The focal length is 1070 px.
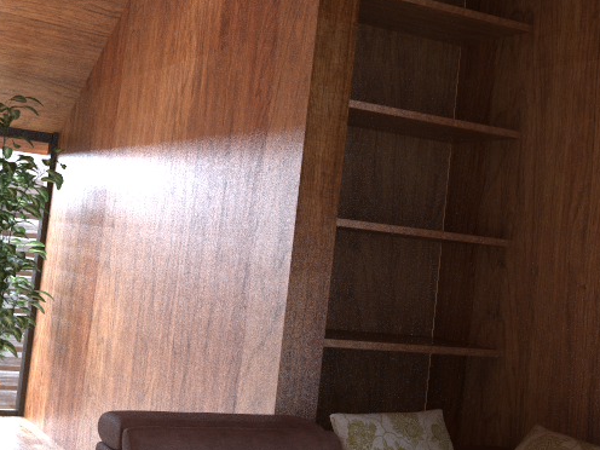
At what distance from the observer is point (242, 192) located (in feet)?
12.1

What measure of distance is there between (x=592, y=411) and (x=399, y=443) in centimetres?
64

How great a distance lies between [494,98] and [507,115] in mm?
110

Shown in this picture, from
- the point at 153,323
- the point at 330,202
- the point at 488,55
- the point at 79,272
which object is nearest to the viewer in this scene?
the point at 330,202

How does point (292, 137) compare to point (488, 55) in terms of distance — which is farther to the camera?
point (488, 55)

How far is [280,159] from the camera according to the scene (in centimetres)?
345

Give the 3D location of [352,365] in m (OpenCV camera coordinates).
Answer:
(0.19, 0.51, 3.90)

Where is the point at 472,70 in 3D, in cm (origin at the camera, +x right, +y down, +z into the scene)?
(65, -58, 400)

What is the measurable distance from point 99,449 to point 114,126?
2415mm

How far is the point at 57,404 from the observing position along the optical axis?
17.6ft

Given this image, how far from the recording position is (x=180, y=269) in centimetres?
411

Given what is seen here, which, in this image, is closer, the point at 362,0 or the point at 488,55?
the point at 362,0

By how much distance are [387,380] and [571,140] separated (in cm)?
113

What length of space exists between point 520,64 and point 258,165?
1.00m

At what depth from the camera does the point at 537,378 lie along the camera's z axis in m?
3.50

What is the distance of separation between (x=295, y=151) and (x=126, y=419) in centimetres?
99

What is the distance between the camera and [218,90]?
398cm

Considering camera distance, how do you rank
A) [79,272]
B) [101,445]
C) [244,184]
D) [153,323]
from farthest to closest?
[79,272]
[153,323]
[244,184]
[101,445]

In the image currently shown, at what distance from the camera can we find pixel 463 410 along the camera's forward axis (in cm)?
383

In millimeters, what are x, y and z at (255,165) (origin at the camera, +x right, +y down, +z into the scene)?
(-148, -202, 3608)

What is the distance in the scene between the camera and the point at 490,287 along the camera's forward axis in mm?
3771

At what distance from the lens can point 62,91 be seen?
18.5ft

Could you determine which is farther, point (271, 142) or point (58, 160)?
point (58, 160)
